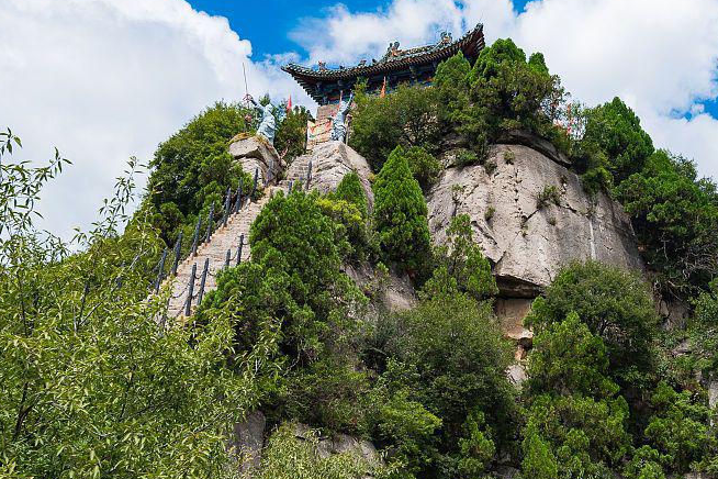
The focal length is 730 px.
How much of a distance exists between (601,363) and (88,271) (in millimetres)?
17198

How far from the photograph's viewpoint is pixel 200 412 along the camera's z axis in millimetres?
8684

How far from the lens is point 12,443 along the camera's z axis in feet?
23.4

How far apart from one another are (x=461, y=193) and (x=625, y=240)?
309 inches

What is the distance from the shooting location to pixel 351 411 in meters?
18.0

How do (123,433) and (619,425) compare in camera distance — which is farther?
(619,425)

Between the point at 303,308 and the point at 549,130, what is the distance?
19.2 meters

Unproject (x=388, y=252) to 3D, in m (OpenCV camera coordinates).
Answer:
(1.08, 0.44, 25.75)

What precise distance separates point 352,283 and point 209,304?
5.61 m

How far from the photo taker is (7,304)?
338 inches

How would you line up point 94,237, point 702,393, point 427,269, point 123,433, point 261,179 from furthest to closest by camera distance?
point 261,179 > point 427,269 > point 702,393 > point 94,237 > point 123,433

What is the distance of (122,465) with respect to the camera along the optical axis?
22.4ft

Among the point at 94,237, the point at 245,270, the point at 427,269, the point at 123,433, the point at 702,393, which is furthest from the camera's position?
the point at 427,269

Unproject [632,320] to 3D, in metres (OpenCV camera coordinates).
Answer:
(9.30, 2.73, 23.59)

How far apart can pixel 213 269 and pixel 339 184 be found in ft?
21.4

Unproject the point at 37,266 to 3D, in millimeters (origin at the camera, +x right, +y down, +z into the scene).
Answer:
(-3516, 310, 8754)

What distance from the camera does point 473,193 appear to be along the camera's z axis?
30.9m

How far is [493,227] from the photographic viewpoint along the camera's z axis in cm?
2958

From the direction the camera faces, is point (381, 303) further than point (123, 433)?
Yes

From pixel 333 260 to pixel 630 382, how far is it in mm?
10984

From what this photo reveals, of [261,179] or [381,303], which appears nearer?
[381,303]

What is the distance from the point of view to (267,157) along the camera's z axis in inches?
1333

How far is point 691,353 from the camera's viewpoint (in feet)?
77.7
